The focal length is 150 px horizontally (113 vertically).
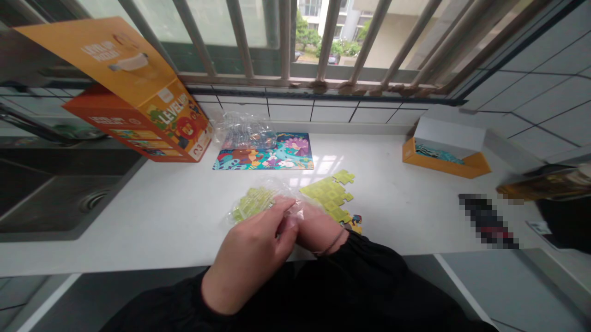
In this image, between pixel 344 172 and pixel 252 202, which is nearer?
pixel 252 202

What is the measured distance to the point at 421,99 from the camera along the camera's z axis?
19.23 inches

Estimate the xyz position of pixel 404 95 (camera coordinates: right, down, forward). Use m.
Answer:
(0.338, -0.306, 0.478)

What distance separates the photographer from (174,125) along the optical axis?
0.358m

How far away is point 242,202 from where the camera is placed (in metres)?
0.332

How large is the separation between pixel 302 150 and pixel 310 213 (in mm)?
330

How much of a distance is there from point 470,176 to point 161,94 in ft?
2.984

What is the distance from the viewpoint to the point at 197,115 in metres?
0.452

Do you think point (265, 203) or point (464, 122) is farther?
point (464, 122)

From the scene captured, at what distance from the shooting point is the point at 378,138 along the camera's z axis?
2.030ft

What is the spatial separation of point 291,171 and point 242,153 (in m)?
0.187

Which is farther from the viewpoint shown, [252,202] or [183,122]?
[183,122]

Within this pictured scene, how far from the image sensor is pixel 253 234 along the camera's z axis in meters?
0.180

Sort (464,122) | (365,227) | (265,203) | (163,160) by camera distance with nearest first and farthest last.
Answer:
(265,203) → (365,227) → (163,160) → (464,122)

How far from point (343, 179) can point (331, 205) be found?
116 millimetres

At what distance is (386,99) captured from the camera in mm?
486

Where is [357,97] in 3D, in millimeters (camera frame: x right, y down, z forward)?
(185, -294, 472)

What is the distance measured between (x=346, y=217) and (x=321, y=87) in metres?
0.487

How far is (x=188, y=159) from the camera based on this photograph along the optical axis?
1.438 ft

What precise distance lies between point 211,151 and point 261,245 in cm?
44.3

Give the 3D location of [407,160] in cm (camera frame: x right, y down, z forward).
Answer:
(37.5, -2.7, 51.6)

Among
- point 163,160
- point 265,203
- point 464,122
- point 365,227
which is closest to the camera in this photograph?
point 265,203

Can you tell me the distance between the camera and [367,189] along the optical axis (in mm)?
431
